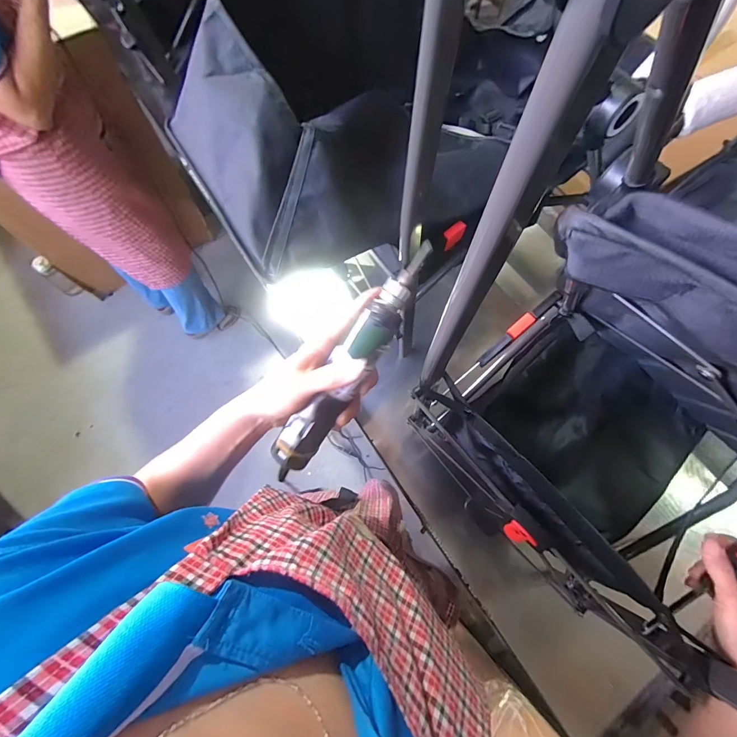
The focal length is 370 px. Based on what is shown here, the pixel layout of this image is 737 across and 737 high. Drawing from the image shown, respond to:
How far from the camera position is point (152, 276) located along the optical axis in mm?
1239

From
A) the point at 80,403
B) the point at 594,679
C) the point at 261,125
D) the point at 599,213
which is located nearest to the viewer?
the point at 599,213

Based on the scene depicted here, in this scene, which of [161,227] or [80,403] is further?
[80,403]

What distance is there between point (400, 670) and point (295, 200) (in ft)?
1.405

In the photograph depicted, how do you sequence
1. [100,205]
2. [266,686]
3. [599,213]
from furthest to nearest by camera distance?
[100,205] > [266,686] > [599,213]

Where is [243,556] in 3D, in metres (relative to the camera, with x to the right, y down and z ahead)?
(-0.084, 0.127, 0.247)

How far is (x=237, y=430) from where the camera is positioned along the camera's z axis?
347 mm

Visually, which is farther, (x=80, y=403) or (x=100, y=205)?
(x=80, y=403)

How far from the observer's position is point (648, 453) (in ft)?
1.857

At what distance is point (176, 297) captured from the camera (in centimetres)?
136.6

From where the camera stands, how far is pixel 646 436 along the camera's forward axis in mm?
576

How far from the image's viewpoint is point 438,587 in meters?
0.538

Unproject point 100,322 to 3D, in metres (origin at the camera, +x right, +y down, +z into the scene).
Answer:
(-1.134, -0.196, 1.562)

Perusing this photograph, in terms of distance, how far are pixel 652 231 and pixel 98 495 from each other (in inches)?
15.88

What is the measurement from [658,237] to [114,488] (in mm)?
412

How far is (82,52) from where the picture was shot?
0.840 meters

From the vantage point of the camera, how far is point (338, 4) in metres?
0.492

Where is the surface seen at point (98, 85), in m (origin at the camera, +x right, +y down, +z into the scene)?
(-0.652, -0.683, 0.895)

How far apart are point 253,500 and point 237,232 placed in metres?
0.301

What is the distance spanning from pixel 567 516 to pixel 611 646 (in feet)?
1.533

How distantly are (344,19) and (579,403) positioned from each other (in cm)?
67.4

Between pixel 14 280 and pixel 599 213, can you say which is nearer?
pixel 599 213

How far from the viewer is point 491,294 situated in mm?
930
